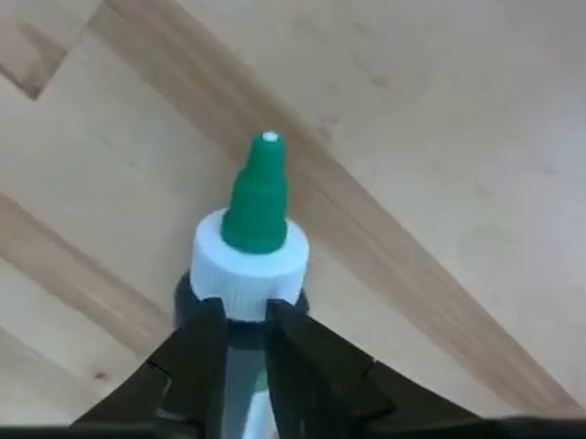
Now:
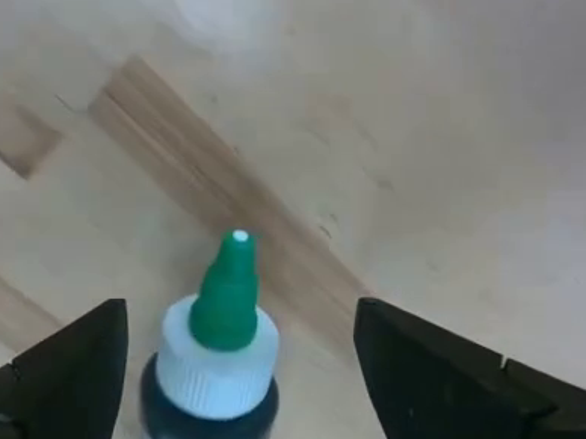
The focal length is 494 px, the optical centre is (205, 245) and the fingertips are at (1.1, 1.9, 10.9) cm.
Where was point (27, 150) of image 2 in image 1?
[33, 68]
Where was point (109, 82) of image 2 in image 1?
out of view
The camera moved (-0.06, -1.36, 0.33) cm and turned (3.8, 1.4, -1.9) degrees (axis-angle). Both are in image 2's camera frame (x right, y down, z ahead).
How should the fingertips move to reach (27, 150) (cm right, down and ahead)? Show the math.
Match in image 1: (33, 68)
Lens distortion: small
Corrected for the turn = (33, 68) rotated by (-3.8, -1.4, 1.9) degrees = (29, 97)
Parallax in y = 97 − 150 = -53 px
Pixels from centre = 97 − 245 = -148 px
Depth = (focal length × move down − pixels from centre × move ahead) ÷ parallax = (494 × (-1.36) − (-148) × 0.33) ÷ (-53) = (-671.84 − (-48.84)) ÷ (-53) = -623 ÷ (-53) = 11.8 cm
Right of the camera = (x − centre x) × depth ÷ focal length = (27 − 205) × 11.8 ÷ 494 = -4.3 cm
Down from the camera = (y − centre y) × depth ÷ focal length = (150 − 245) × 11.8 ÷ 494 = -2.3 cm
From the fingertips = (right, down, depth) − fingertips = (-4.3, -2.3, 11.8) − (1.1, 1.9, 10.9) = (-5.4, -4.2, 0.9) cm
Between the fingers? no
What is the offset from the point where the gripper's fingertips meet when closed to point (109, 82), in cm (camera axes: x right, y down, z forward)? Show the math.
Match in image 1: out of view, so can't triangulate
Depth ≈ 10.7 cm
Right of the camera = (x − centre x) × depth ÷ focal length = (109 − 205) × 10.7 ÷ 494 = -2.1 cm
Down from the camera = (y − centre y) × depth ÷ focal length = (82 − 245) × 10.7 ÷ 494 = -3.5 cm
From the fingertips = (right, down, depth) − fingertips = (-2.1, -3.5, 10.7) − (1.1, 1.9, 10.9) = (-3.2, -5.4, -0.2) cm
Between the fingers? no
